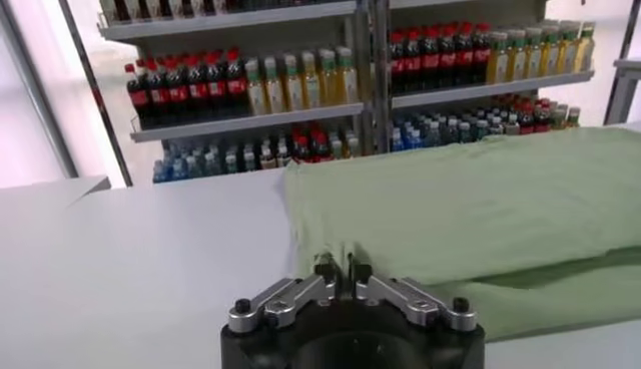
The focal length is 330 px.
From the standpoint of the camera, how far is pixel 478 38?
1.264 metres

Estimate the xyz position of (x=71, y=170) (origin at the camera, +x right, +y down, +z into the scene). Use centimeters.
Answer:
(-144.0, -11.0, 189.2)

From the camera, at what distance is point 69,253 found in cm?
35.3

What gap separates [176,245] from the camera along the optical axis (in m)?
0.348

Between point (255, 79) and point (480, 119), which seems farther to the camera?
point (480, 119)

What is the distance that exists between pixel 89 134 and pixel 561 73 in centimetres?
237.3

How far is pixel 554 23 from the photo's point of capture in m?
1.381

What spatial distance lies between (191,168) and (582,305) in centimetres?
128.2

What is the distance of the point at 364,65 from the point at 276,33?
48.0 centimetres

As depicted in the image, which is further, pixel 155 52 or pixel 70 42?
pixel 70 42

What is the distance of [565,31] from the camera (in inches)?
50.65

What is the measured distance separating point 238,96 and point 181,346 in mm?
1139

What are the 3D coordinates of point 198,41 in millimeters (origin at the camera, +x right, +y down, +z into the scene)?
(-527, -640, 1420)

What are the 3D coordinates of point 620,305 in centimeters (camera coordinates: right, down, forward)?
(20.2, 7.7, 22.0)

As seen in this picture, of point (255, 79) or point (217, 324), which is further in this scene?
point (255, 79)

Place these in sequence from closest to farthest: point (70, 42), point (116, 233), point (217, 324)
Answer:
point (217, 324) < point (116, 233) < point (70, 42)

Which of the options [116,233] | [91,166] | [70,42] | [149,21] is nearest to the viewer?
[116,233]

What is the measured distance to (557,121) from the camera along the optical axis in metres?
1.402

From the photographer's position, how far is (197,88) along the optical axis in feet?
3.955

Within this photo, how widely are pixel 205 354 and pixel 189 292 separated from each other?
7.2 centimetres

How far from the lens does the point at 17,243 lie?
1.259 feet

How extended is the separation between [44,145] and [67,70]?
442 mm

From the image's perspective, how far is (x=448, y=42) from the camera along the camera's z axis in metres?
1.262
